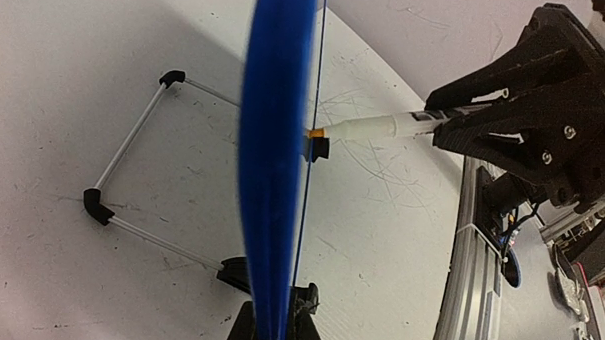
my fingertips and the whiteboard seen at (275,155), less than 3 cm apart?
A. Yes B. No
B
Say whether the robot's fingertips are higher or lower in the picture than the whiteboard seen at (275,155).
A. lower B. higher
A
